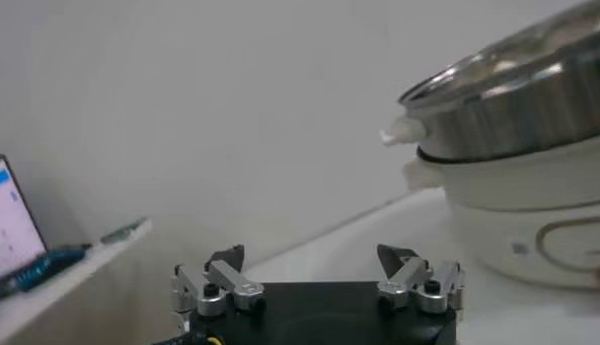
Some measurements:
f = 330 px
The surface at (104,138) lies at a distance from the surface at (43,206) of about 24.2 cm.
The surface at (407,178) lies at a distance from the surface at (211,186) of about 45.8 cm.
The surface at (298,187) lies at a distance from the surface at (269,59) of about 27.3 cm.
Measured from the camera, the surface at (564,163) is 26.9 cm away.
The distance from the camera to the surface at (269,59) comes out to 67.4 cm.
